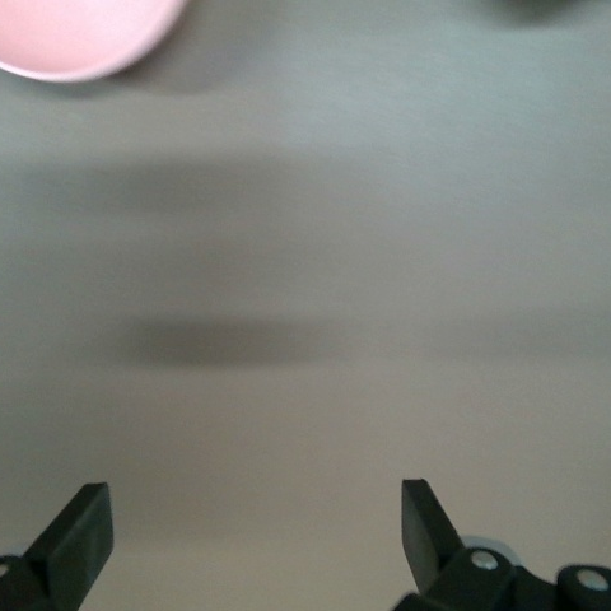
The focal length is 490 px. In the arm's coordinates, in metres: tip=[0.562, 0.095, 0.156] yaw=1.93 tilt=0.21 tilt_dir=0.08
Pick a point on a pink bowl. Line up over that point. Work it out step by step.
Pink bowl: at (52, 31)
Going straight down, the gripper lands at: (285, 322)
Error right in the image: about -0.120 m
Error up in the image: about 0.167 m
Image right, in the arm's axes = (cos(yaw), sin(yaw)) = (cos(1.93), sin(1.93)) = (-0.352, 0.936)
Image up, in the arm's axes = (-sin(yaw), cos(yaw)) = (-0.936, -0.352)
Move = error right * image right + error up * image up = -0.120 * (-0.352, 0.936) + 0.167 * (-0.936, -0.352) = (-0.114, -0.171) m
Target = tip + move = (0.562, 0.095) + (-0.114, -0.171) = (0.448, -0.076) m
Distance to move = sqrt((-0.114)^2 + (-0.171)^2) = 0.206 m
Lined up before the move (within 0.02 m)? 0.206 >= 0.02, so no
